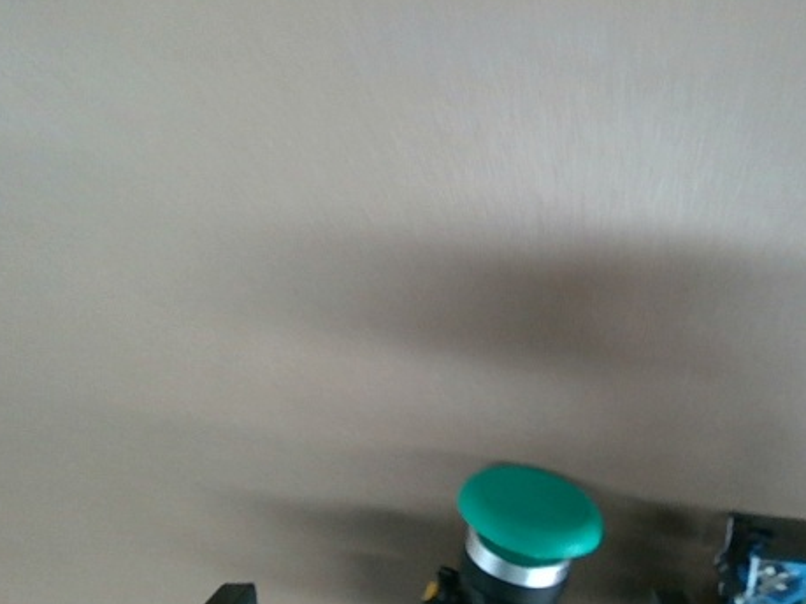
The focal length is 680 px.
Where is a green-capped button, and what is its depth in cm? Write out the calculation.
Pixel: (525, 513)
Endpoints: (462, 515), (599, 515)
Size in the image = 599 - 462 = 137 px
Physical size ≈ 3.6 cm
Distance = focal length × physical size / size in the image = 680 × 3.6 / 137 = 17.9 cm
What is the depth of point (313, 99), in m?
0.185
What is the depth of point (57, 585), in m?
0.229
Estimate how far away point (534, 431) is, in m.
0.194
